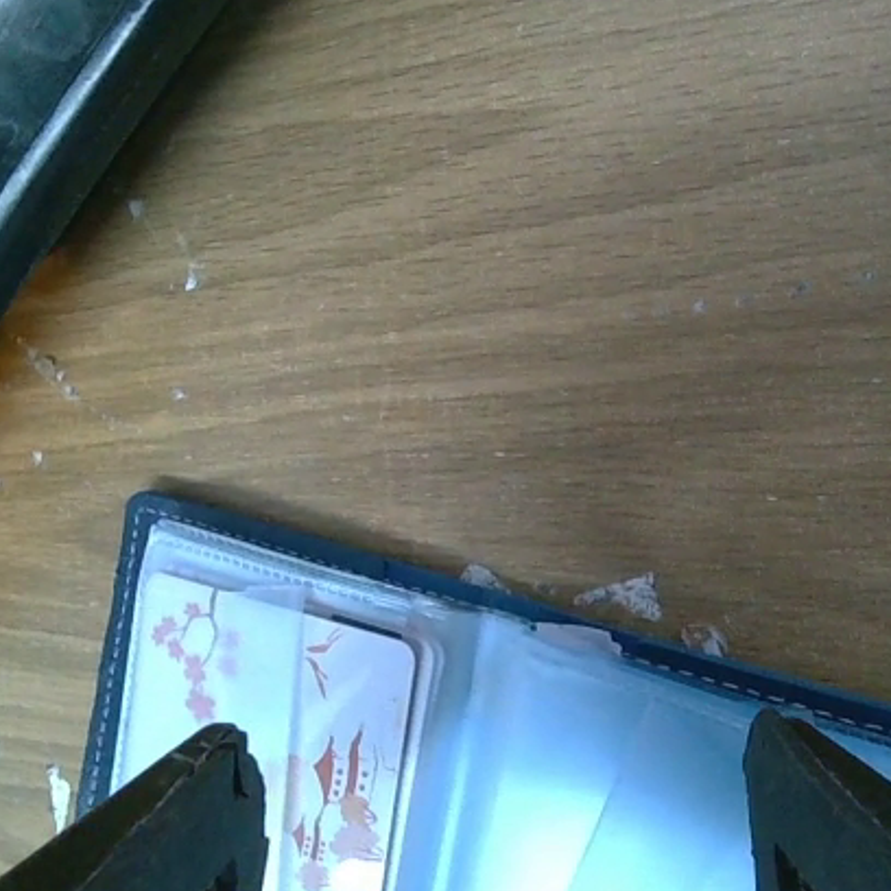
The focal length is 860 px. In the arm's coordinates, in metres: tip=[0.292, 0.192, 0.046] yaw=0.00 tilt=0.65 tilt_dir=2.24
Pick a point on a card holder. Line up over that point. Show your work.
Card holder: pixel (505, 780)
Where the gripper would land: (576, 724)
Offset right in the picture ≈ -0.012 m
Offset up in the picture ≈ -0.010 m
Picture right, in the arm's axes = (cos(yaw), sin(yaw)) = (cos(0.00), sin(0.00)) = (1.000, 0.000)
Picture up, in the arm's axes = (-sin(yaw), cos(yaw)) = (0.000, 1.000)
Move = offset right × picture right + offset up × picture up = -0.012 × (1.000, 0.000) + (-0.010) × (0.000, 1.000) = (-0.012, -0.010) m
Goal = tip + move = (0.292, 0.192) + (-0.012, -0.010) = (0.280, 0.182) m
Distance to move = √((-0.012)² + (-0.010)²) = 0.016 m
Lined up before the move (within 0.02 m)? 0.016 < 0.02, so yes
